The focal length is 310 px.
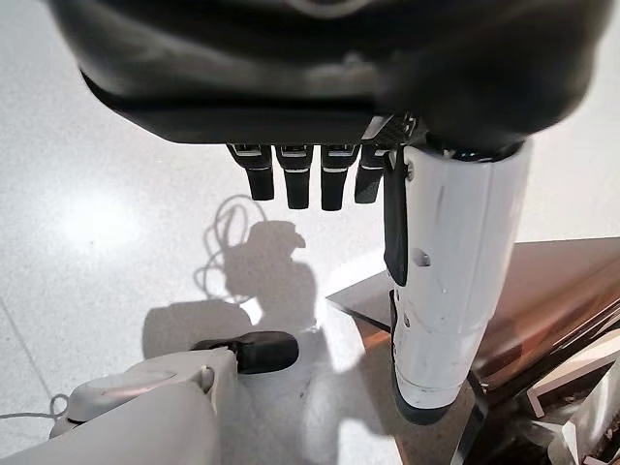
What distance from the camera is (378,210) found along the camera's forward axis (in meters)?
0.619

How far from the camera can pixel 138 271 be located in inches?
20.61

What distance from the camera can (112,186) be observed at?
55.0 centimetres

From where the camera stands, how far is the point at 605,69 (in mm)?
801

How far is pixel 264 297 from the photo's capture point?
1.785 feet

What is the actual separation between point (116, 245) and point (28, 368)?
214mm

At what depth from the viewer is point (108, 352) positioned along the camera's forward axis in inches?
19.27

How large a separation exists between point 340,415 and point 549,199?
0.617 meters

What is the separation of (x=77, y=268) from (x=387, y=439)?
0.575 meters

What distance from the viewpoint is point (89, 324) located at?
494 millimetres

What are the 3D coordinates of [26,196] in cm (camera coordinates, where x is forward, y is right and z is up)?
(52.2, -48.5, 5.4)

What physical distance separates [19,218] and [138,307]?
9.60 inches

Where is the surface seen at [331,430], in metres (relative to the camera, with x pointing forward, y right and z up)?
(0.506, 0.022, -0.325)

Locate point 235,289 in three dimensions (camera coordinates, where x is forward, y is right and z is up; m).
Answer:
(0.540, -0.141, -0.105)

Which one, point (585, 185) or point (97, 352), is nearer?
point (97, 352)

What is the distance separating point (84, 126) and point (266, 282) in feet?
1.414

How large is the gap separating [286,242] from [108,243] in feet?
0.972

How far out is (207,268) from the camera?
542 mm

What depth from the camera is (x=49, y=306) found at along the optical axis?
49.1 centimetres
